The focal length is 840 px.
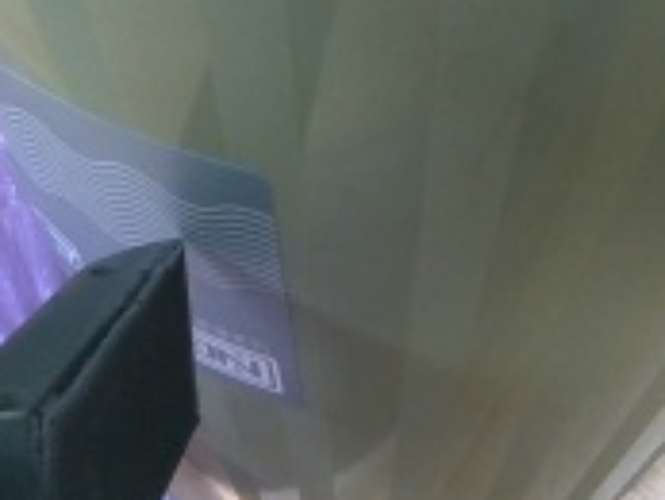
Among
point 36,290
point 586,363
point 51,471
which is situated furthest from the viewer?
point 36,290

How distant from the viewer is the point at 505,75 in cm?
7.5

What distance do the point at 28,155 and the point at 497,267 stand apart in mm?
64

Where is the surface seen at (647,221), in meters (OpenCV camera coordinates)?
(0.035, -0.003, 0.091)

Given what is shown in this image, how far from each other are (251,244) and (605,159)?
37 mm

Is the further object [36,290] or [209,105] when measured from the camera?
[36,290]

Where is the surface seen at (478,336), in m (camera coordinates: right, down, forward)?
(0.020, 0.011, 0.110)

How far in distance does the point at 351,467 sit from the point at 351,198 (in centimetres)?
6.9

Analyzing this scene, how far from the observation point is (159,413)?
86 millimetres

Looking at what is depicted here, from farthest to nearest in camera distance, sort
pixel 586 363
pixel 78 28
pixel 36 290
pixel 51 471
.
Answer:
pixel 36 290, pixel 586 363, pixel 78 28, pixel 51 471

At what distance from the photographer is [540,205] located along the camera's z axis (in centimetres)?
8.8

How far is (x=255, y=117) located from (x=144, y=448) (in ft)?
0.113

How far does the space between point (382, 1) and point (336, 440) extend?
0.282 feet

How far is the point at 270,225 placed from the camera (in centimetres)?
10.0

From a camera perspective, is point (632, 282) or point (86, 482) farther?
point (632, 282)

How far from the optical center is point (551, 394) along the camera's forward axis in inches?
4.83

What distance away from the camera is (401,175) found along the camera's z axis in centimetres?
8.7

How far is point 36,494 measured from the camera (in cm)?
6.6

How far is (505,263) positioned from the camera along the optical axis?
9.7 centimetres

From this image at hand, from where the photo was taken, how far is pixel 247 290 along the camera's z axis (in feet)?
0.309

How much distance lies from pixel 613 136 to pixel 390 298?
37 millimetres

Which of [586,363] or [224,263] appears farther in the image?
[586,363]

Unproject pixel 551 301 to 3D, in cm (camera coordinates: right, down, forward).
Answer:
(2.8, 0.6, 10.3)
